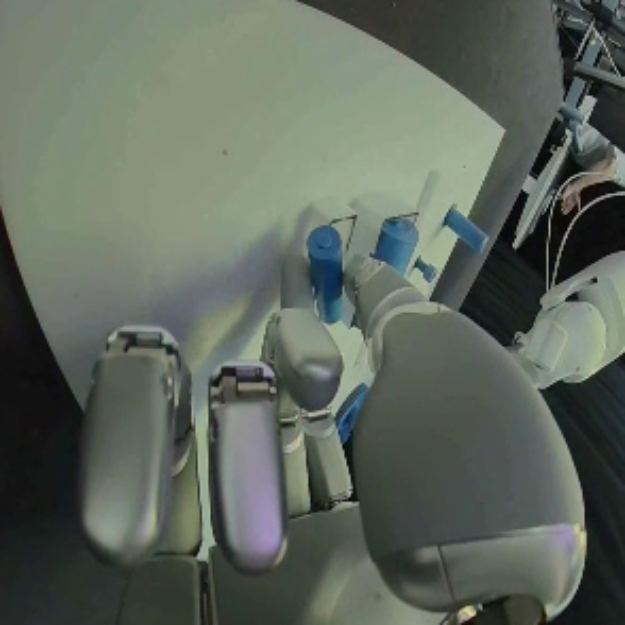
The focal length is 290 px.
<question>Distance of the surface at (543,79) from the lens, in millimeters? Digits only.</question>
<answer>272</answer>
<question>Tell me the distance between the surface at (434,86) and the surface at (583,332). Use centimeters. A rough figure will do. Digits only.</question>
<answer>30</answer>
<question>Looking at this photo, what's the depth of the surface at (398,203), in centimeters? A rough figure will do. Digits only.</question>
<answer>16</answer>
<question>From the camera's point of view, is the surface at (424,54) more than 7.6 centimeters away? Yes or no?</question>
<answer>Yes</answer>
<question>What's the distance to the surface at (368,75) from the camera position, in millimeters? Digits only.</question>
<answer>108</answer>
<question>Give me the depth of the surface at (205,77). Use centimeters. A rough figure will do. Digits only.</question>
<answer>7</answer>
